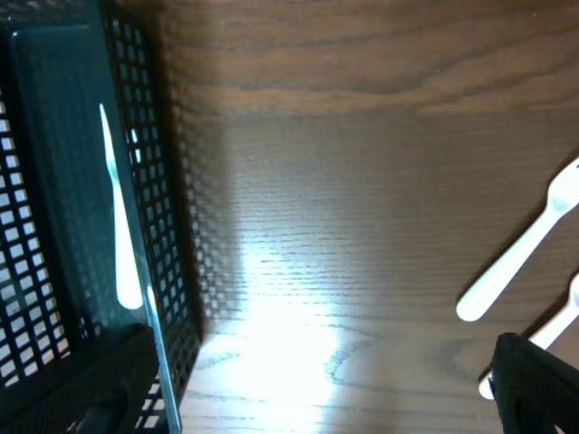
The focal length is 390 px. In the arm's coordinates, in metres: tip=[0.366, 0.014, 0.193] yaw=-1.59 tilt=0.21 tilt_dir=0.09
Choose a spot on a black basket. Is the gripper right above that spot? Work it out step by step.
Black basket: at (44, 59)
Going straight down, the gripper lands at: (328, 201)
Gap right in the image ≈ -0.202 m
Gap up in the image ≈ 0.100 m
Image right, in the arm's axes = (cos(yaw), sin(yaw)) = (cos(-1.59), sin(-1.59)) = (-0.019, -1.000)
Image up, in the arm's axes = (-sin(yaw), cos(yaw)) = (1.000, -0.019)
Move = gap right × image right + gap up × image up = -0.202 × (-0.019, -1.000) + 0.100 × (1.000, -0.019) = (0.104, 0.200) m
Goal = tip + move = (0.366, 0.014) + (0.104, 0.200) = (0.470, 0.214) m
Length of the move = √(0.104² + 0.200²) = 0.225 m
Lined up (within 0.02 m)? 0.225 ≥ 0.02, so no
